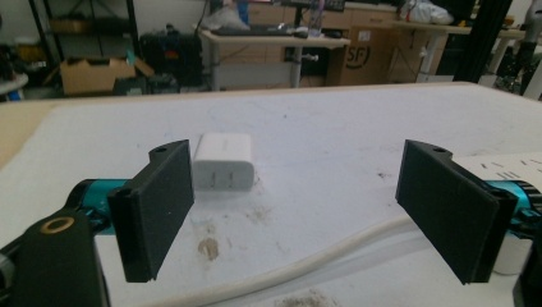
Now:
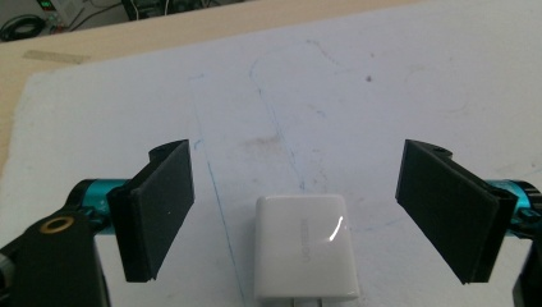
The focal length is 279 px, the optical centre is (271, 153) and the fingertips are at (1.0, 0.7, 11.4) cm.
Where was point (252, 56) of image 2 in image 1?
[210, 107]
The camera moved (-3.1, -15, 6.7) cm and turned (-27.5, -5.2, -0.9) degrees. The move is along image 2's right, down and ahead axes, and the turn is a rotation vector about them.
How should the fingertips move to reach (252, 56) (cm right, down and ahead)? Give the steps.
Same point in image 1: (210, 107)
Lens distortion: small
Without the rotation = (210, 107) rotated by (27.5, 5.2, 0.9) degrees = (228, -55)
Parallax in y = -55 − 56 = -111 px
Pixels from centre = -55 − 153 = -208 px
Depth = (focal length × move down − pixels from centre × move ahead) / parallax = (279 × (-15) − (-208) × 6.7) / (-111) = (-4185 − (-1393.6)) / (-111) = -2791.4 / (-111) = 25.1 cm
Right of the camera = (x − centre x) × depth / focal length = (252 − 271) × 25.1 / 279 = -1.7 cm
Down from the camera = (y − centre y) × depth / focal length = (56 − 153) × 25.1 / 279 = -8.7 cm
From the fingertips = (right, down, depth) − fingertips = (-1.7, -8.7, 25.1) − (1.0, 0.7, 11.4) = (-2.7, -9.4, 13.7) cm
Between the fingers? no
